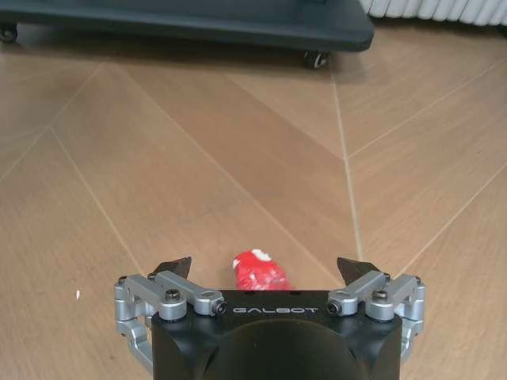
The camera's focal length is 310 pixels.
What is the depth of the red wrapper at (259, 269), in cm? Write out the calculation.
Actual size ≈ 4.2 cm
Opposite edges: (233, 269), (282, 269)
Apparent size = 282 − 233 = 49 px
Depth = focal length × actual size / apparent size = 310 × 4.2 / 49 = 26.6 cm
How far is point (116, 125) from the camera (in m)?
0.432
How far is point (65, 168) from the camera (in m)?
0.375
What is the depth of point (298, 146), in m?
0.428
